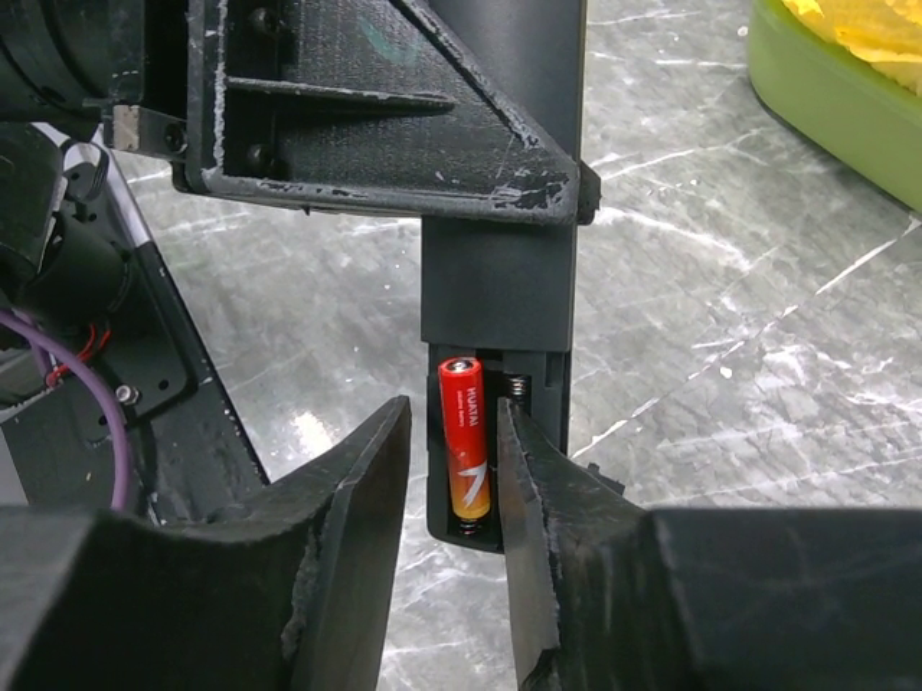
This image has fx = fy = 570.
If you measured the red battery with a tape, what would you get along its longest side in cm? Roughly is fine. Digits only. 4
Give the depth of the red battery relative to the camera. (in cm) Roughly is fine. Digits only. 14
